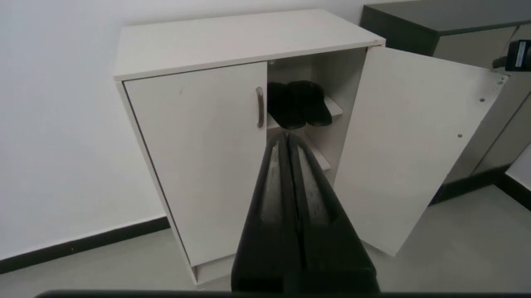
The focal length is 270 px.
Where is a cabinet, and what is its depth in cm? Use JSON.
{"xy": [232, 42], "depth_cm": 55.0}
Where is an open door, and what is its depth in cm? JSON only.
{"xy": [415, 140], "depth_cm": 65.7}
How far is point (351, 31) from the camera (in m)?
0.604
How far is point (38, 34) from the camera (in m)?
0.613
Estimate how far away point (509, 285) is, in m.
1.056
